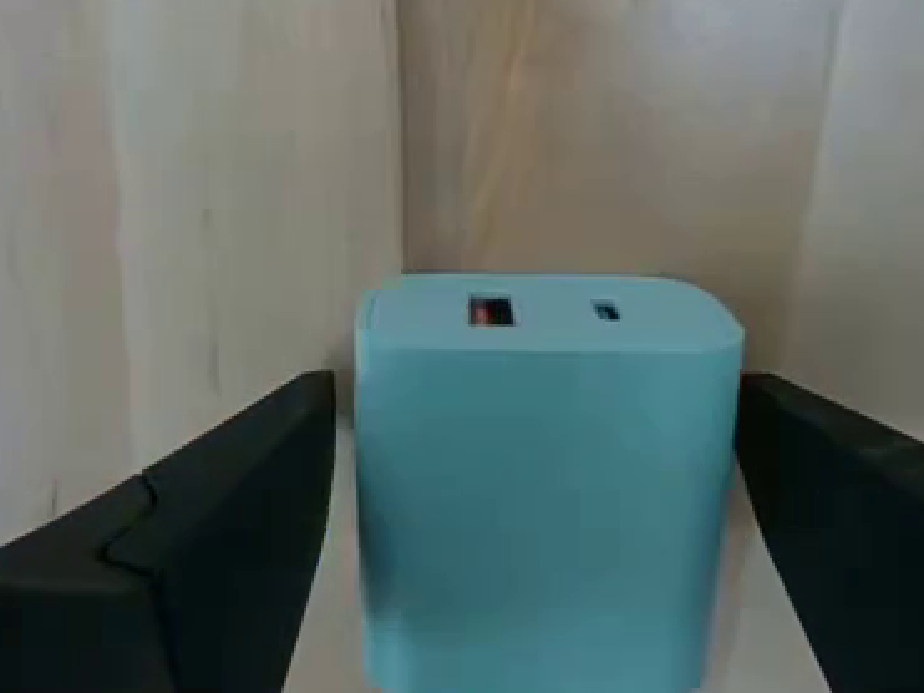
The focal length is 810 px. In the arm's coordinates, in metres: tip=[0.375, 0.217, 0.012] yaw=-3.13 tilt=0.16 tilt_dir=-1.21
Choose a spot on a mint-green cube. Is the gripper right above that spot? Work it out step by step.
Mint-green cube: pixel (541, 482)
Where the gripper would land: (541, 407)
Error right in the picture ≈ -0.001 m
Error up in the picture ≈ 0.000 m
Picture right, in the arm's axes = (cos(yaw), sin(yaw)) = (cos(-3.13), sin(-3.13)) = (-1.000, -0.012)
Picture up, in the arm's axes = (-sin(yaw), cos(yaw)) = (0.012, -1.000)
Move = error right × picture right + error up × picture up = -0.001 × (-1.000, -0.012) + 0.000 × (0.012, -1.000) = (0.001, 0.000) m
Target = tip + move = (0.375, 0.217) + (0.001, 0.000) = (0.376, 0.217) m
Length of the move = √(0.001² + 0.000²) = 0.001 m
Lined up (within 0.02 m)? 0.001 < 0.02, so yes
